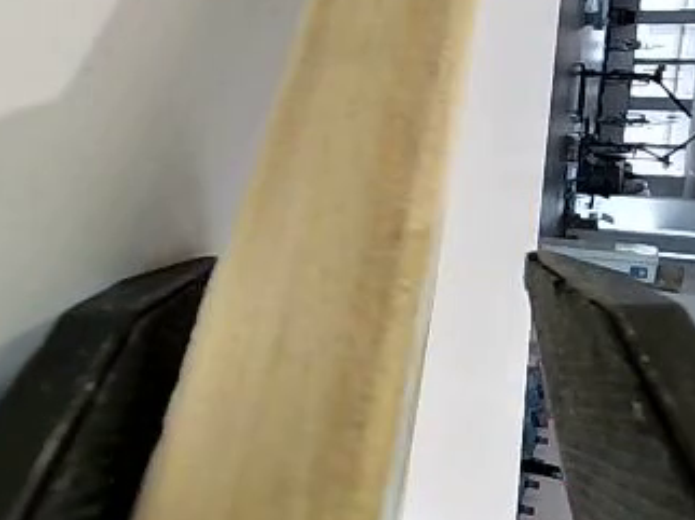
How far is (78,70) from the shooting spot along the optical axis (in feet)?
0.27

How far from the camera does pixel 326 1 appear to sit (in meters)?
0.09

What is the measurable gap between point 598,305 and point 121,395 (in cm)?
5.5

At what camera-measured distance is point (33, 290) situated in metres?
0.07

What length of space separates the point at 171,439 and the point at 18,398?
0.01 meters

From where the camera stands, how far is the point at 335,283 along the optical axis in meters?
0.07

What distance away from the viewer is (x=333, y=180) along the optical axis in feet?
0.26

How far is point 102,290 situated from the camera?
0.259 feet

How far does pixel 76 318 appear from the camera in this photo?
74 millimetres

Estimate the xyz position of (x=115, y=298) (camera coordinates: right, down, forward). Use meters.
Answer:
(-0.027, 0.004, 0.076)

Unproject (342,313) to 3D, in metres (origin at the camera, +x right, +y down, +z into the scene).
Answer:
(-0.001, 0.006, 0.073)

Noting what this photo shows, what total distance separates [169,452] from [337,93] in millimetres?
49

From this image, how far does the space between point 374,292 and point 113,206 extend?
4.0 cm

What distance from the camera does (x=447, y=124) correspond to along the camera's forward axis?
89 mm

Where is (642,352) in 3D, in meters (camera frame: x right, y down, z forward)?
(0.031, 0.010, 0.069)

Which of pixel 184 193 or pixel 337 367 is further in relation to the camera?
pixel 184 193

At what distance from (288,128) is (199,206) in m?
0.03

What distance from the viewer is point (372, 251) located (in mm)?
76
